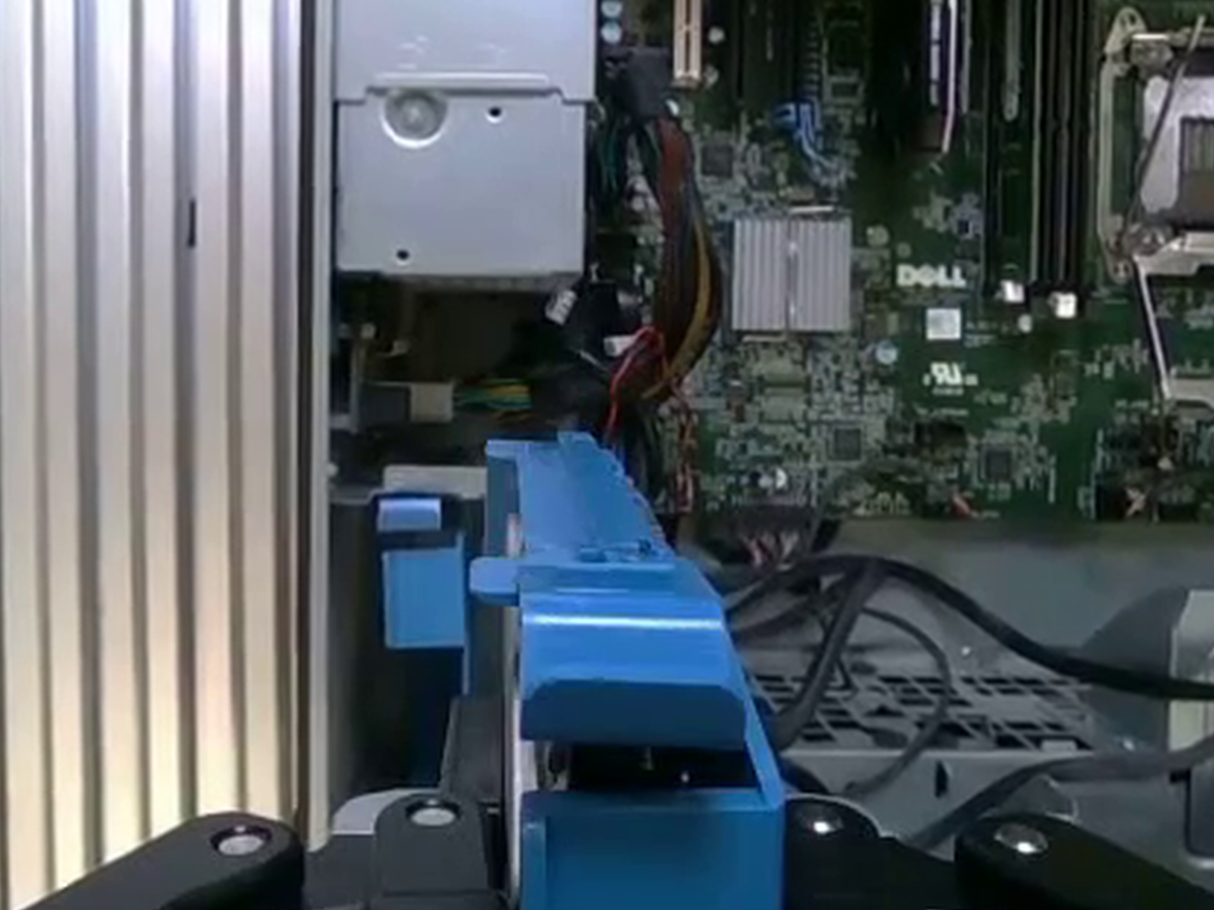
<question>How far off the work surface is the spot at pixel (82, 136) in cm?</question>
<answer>Its height is 0.0 cm.</answer>
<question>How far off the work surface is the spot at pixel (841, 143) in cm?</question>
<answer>Its height is 2.8 cm.</answer>
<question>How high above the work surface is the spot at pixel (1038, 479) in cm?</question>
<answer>It's 2.3 cm up.</answer>
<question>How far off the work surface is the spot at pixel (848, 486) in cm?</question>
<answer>It's 2.4 cm up.</answer>
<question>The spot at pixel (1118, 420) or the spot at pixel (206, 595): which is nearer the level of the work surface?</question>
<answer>It's the spot at pixel (206, 595).</answer>
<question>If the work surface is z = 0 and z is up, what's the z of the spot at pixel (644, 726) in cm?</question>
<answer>It's 36.0 cm up.</answer>
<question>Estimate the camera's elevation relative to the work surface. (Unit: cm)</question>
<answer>It's 46.0 cm up.</answer>
